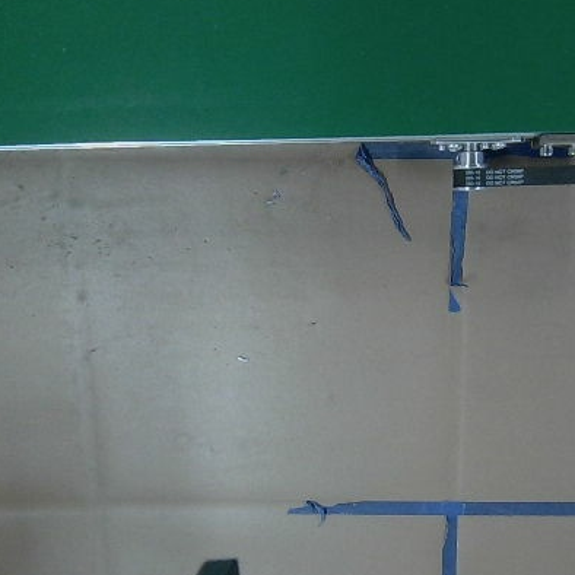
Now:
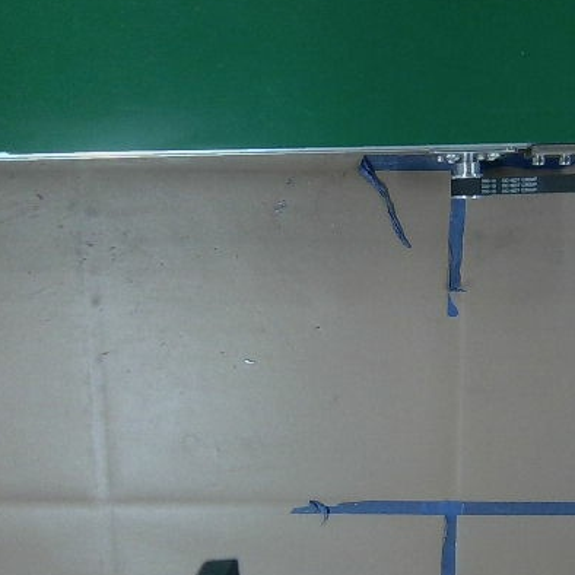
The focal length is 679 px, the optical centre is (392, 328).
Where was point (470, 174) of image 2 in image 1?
[474, 164]
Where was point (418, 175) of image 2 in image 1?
[418, 164]
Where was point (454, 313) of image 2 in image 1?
[456, 308]
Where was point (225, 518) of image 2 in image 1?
[219, 519]
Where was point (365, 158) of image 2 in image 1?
[363, 146]
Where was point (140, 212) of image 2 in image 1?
[127, 203]
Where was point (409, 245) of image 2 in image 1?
[409, 238]
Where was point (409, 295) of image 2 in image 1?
[409, 290]
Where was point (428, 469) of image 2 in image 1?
[428, 469]
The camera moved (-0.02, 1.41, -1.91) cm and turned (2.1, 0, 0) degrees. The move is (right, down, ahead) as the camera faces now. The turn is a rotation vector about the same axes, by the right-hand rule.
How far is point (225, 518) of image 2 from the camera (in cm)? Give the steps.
Match in image 1: (219, 519)
Lens distortion: small
With the camera's turn undone = (219, 519) rotated by (-2.1, 0, 0) degrees = (217, 546)
Parallax in y = 546 - 518 = 28 px
Pixels from centre = 546 - 328 = 218 px
Depth = (focal length × move down - pixels from centre × move ahead) / parallax = (679 × 1.41 - 218 × (-1.91)) / 28 = (957.39 - (-416.38)) / 28 = 1373.77 / 28 = 49.1 cm
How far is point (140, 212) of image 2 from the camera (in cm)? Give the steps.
Match in image 1: (127, 203)
Lens distortion: small
With the camera's turn undone = (127, 203) rotated by (-2.1, 0, 0) degrees = (129, 229)
Parallax in y = 229 - 212 = 17 px
Pixels from centre = 229 - 328 = -99 px
Depth = (focal length × move down - pixels from centre × move ahead) / parallax = (679 × 1.41 - (-99) × (-1.91)) / 17 = (957.39 - 189.09) / 17 = 768.3 / 17 = 45.2 cm
